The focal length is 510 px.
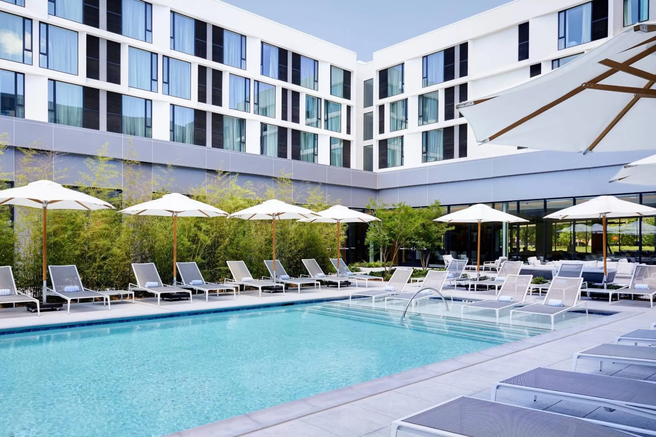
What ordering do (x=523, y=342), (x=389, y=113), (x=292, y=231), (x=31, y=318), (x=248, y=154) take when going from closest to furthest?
(x=523, y=342) → (x=31, y=318) → (x=292, y=231) → (x=248, y=154) → (x=389, y=113)

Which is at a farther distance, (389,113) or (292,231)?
(389,113)

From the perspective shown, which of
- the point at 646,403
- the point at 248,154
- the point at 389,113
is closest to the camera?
the point at 646,403

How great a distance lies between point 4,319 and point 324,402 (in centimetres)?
696

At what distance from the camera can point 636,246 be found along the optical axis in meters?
17.1

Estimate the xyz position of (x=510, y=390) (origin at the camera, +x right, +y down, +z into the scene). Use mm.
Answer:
(1348, 1271, 3756)

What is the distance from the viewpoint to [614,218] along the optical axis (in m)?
17.5

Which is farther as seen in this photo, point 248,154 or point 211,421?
point 248,154

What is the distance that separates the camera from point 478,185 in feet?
69.5

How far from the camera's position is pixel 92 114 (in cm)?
1923

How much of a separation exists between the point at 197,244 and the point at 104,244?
245 centimetres

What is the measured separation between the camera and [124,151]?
16156mm

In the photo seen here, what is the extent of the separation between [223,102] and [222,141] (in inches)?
69.1

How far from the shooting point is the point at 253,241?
47.1 ft

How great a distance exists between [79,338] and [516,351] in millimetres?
6421

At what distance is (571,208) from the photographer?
502 inches

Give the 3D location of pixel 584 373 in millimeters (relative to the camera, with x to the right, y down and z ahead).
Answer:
(1987, 1205, 3947)

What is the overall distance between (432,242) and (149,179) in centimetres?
1030

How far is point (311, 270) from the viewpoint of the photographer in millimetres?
14500

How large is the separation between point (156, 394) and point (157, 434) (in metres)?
1.06

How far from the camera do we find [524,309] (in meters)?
8.50

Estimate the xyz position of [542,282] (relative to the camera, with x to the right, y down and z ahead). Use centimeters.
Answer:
(572, 170, 1355)

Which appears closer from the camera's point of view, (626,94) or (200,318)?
(626,94)
